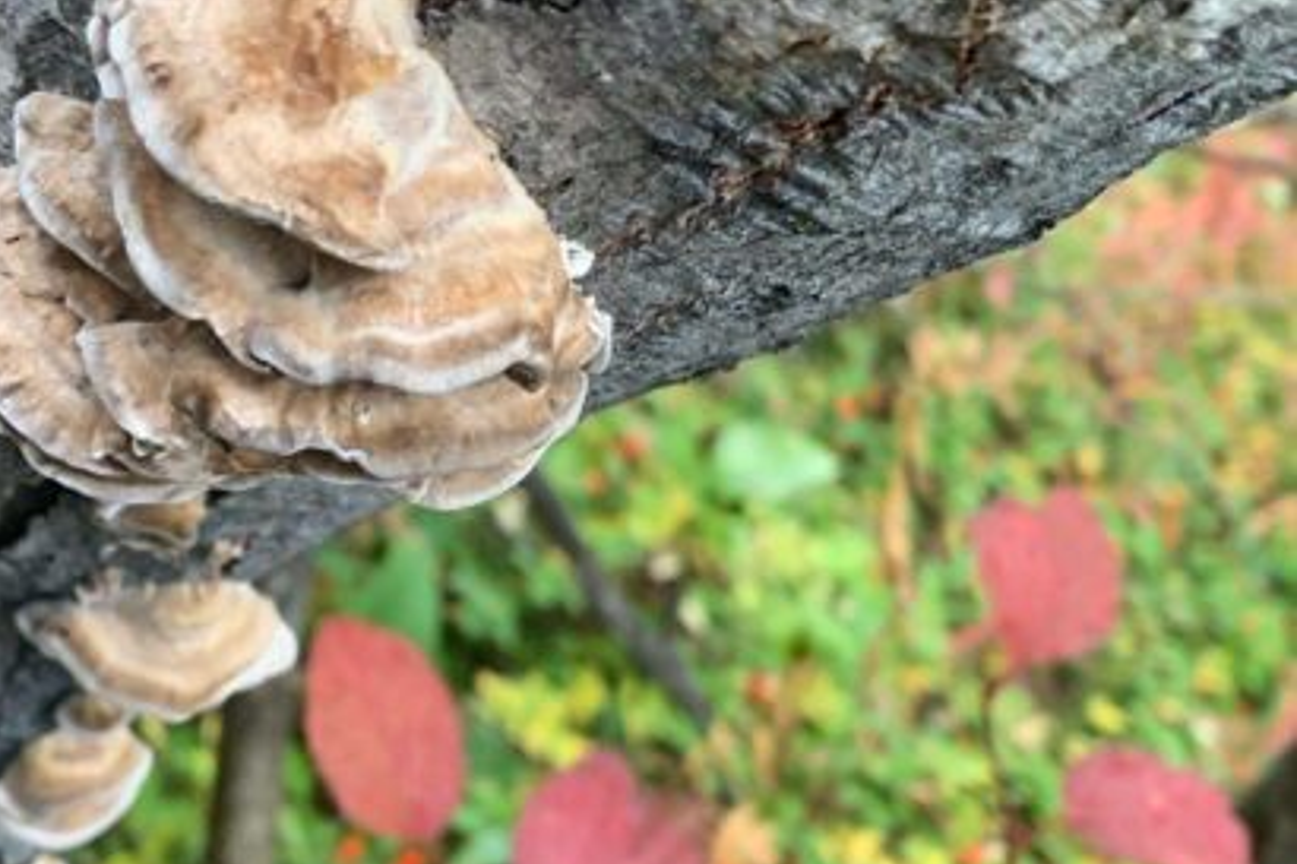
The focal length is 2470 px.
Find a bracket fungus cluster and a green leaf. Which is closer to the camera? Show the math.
Bracket fungus cluster: pixel (99, 742), depth ≈ 47.7 cm
Green leaf: pixel (770, 463), depth ≈ 97.3 cm
Depths: 47.7 < 97.3
Closer to the camera: bracket fungus cluster
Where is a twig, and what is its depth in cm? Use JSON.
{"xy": [242, 852], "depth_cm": 67.4}
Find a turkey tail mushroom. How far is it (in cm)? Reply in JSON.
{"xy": [166, 644], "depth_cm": 43.4}
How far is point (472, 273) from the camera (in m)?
0.332
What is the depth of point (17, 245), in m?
0.353
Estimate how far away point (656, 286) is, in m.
0.362
